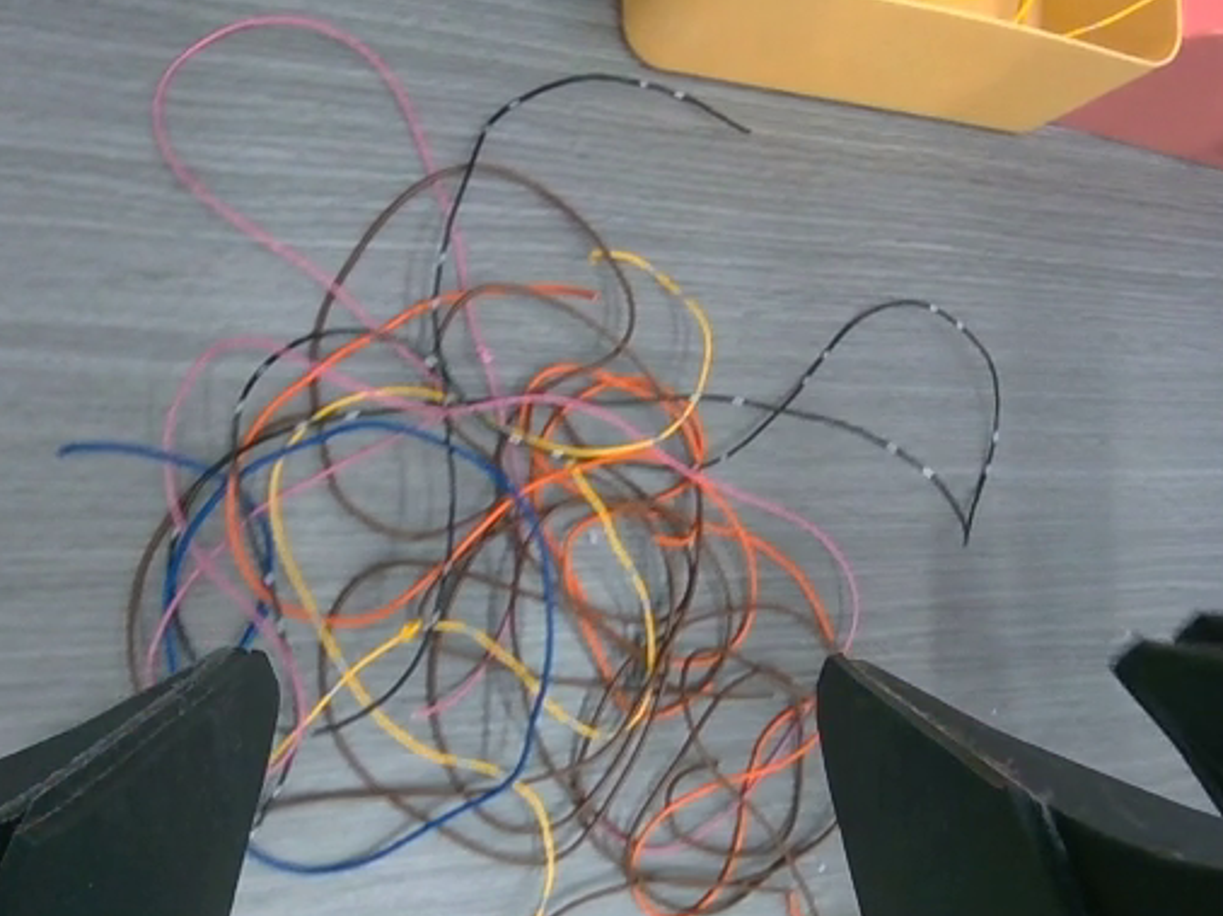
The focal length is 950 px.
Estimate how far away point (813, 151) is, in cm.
33.2
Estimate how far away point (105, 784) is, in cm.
9.4
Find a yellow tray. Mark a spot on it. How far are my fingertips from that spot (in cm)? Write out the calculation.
Where the fingertips would meet: at (544, 682), depth ≈ 14.9 cm
Yellow tray: at (818, 39), depth ≈ 29.2 cm
Forward = object depth − fingertip depth = 29.2 − 14.9 = 14.3 cm
Right of the fingertips ≈ 8.2 cm
Down from the fingertips ≈ -18.1 cm
Straight-line distance = √(forward² + right² + down²) = √(14.3² + 8.2² + (-18.1)²) = 24.5 cm
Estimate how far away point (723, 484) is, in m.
0.315
